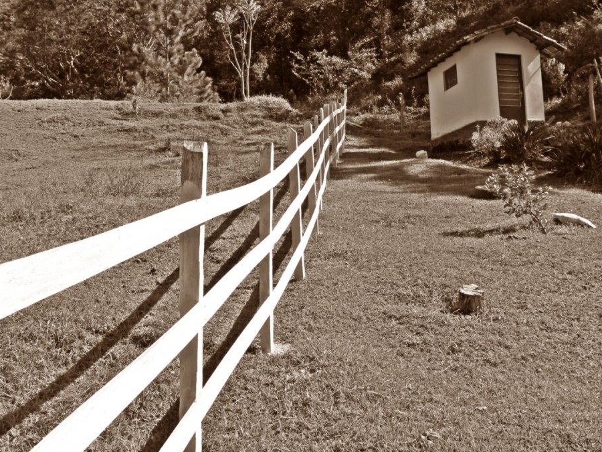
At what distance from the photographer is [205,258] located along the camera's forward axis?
7.67 m

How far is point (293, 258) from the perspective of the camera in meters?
6.50

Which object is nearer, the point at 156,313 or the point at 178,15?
the point at 156,313

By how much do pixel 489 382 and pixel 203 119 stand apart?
18.7 m

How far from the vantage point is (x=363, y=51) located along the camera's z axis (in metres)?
38.3

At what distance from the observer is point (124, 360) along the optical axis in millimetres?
4794

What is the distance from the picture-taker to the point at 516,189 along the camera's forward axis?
9.80 m

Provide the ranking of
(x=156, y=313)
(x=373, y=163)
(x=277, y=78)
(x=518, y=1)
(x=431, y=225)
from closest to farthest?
(x=156, y=313), (x=431, y=225), (x=373, y=163), (x=518, y=1), (x=277, y=78)

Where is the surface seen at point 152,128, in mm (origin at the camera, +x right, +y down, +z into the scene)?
(-4469, -2947, 20582)

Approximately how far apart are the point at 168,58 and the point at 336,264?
31628mm

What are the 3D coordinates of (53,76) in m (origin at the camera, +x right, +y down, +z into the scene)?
(-16.10, -9.70, 43.92)

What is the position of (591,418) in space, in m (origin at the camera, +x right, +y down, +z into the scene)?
(1.74, 1.15, 4.27)

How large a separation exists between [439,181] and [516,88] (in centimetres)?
901

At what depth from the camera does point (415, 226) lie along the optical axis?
971cm

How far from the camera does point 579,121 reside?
2115 cm

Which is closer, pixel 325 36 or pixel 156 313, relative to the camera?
pixel 156 313

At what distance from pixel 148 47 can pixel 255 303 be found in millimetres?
33443

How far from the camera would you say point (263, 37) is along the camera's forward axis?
144 ft

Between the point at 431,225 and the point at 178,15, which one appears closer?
the point at 431,225

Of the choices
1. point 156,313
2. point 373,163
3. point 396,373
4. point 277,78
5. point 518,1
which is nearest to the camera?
point 396,373

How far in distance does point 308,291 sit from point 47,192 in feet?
19.0

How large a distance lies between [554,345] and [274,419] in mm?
2550

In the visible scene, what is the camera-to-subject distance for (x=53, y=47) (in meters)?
42.3
